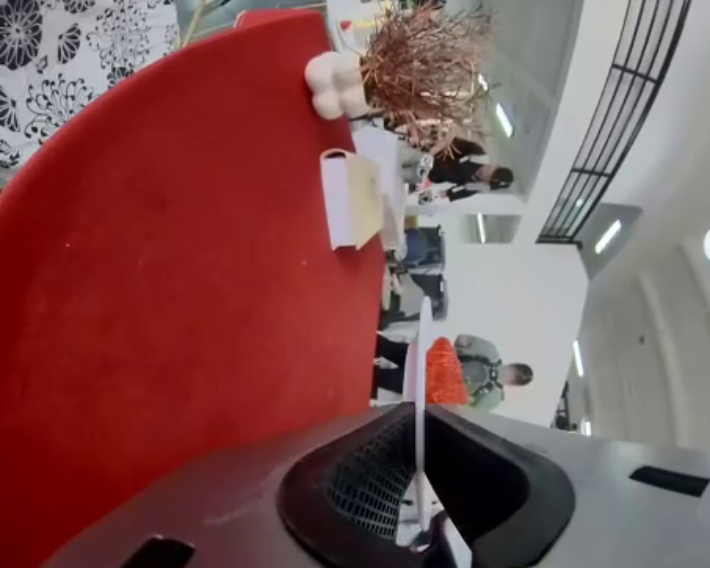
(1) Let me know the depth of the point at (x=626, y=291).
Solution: approximately 10.8 feet
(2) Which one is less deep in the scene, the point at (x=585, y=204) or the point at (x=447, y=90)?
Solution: the point at (x=447, y=90)
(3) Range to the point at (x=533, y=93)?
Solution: approximately 7.6 feet
